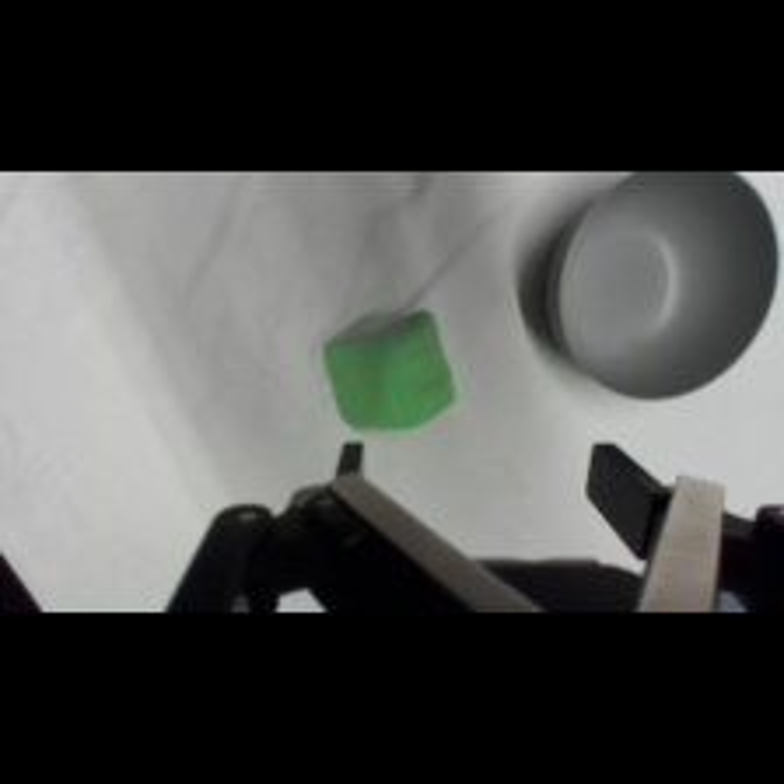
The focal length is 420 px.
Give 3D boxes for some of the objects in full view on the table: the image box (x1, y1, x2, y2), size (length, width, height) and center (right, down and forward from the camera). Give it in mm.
- green block: [326, 312, 455, 430], [99, 80, 46], [1, -12, 347] mm

